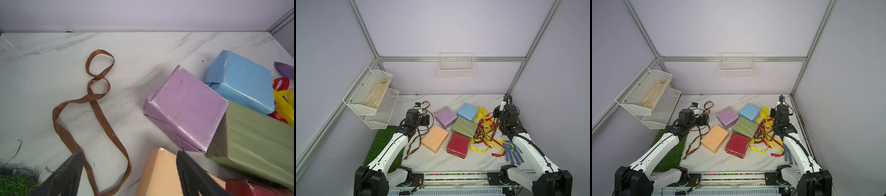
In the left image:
Input: need to line the fingers up with the loose brown ribbon at <105, 125>, which way, left or right?
Output: left
Input: Forward gap along the gripper's pointing direction between gripper tips and the loose brown ribbon at <105, 125>? Report lengths in cm.
Output: ~15.3 cm
